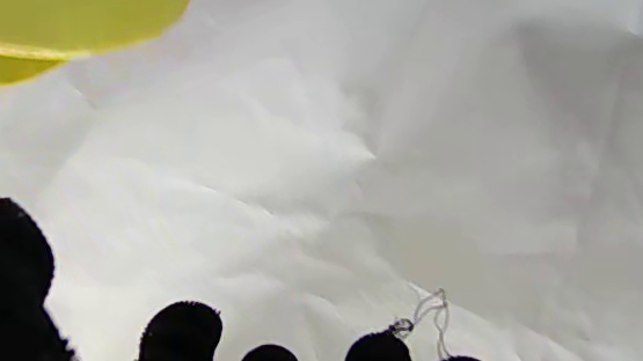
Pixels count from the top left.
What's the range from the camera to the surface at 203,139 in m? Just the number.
0.846

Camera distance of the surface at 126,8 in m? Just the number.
0.173

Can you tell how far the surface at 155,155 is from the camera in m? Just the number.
0.861

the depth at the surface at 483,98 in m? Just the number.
0.753

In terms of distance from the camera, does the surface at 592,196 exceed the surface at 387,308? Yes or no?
No.

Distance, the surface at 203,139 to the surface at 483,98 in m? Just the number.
0.358

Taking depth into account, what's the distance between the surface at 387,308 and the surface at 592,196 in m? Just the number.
0.261

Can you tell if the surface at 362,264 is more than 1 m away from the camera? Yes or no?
No.

